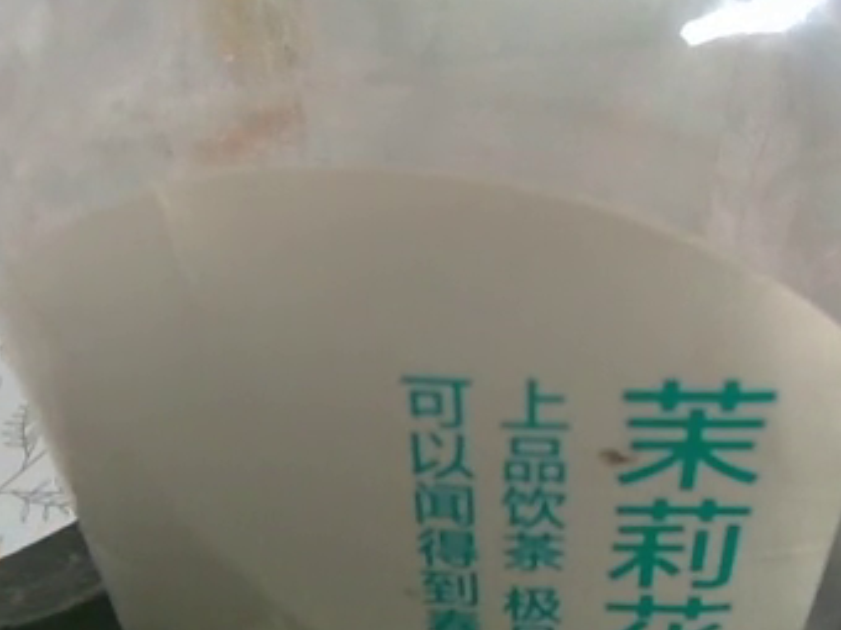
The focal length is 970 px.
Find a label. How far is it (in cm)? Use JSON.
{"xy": [458, 475], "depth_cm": 6.2}
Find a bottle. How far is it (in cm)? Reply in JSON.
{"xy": [471, 85], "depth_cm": 5.6}
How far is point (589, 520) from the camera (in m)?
0.064
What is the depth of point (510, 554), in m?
0.066
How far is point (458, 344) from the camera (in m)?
0.058
